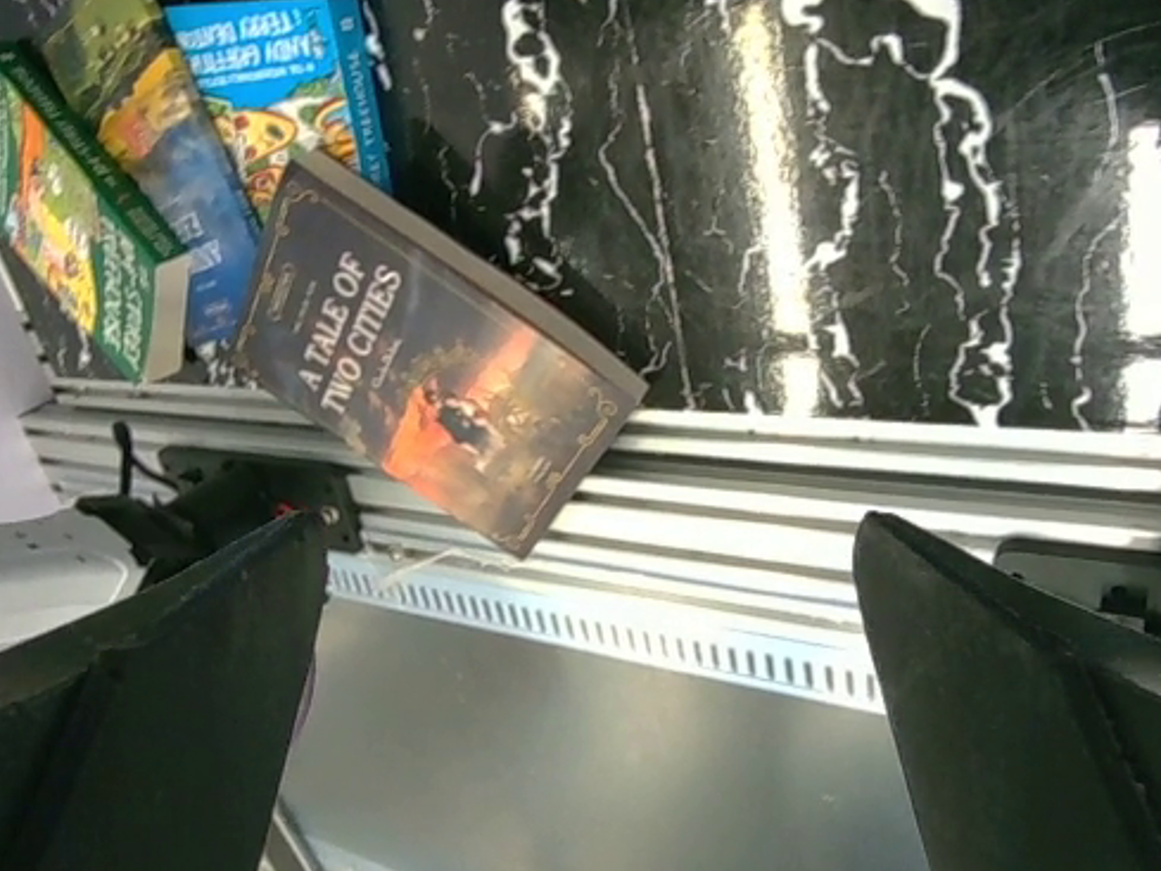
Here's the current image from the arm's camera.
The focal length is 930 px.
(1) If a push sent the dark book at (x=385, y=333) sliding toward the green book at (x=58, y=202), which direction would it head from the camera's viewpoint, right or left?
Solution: left
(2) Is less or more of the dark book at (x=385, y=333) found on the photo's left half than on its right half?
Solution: more
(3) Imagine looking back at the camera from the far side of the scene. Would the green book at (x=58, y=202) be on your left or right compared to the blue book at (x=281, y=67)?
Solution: right
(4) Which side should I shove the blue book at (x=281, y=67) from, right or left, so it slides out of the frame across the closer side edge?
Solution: right
